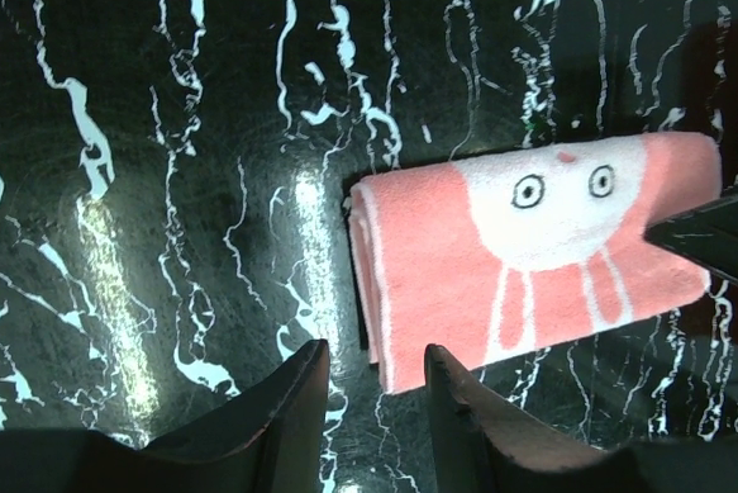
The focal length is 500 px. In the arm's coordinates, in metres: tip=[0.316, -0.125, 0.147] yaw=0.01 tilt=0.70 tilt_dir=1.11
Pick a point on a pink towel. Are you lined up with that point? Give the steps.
Pink towel: at (500, 256)
Going straight down, the gripper lands at: (291, 267)
Gap right in the image: about 0.118 m
Gap up in the image: about 0.004 m
Image right, in the arm's axes = (cos(yaw), sin(yaw)) = (cos(0.01), sin(0.01)) = (1.000, 0.010)
Image up, in the arm's axes = (-sin(yaw), cos(yaw)) = (-0.010, 1.000)
Move = gap right * image right + gap up * image up = 0.118 * (1.000, 0.010) + 0.004 * (-0.010, 1.000) = (0.118, 0.005) m
Goal = tip + move = (0.316, -0.125) + (0.118, 0.005) = (0.434, -0.120) m
Distance to move = sqrt(0.118^2 + 0.005^2) = 0.118 m
Lined up (within 0.02 m)? 0.118 >= 0.02, so no
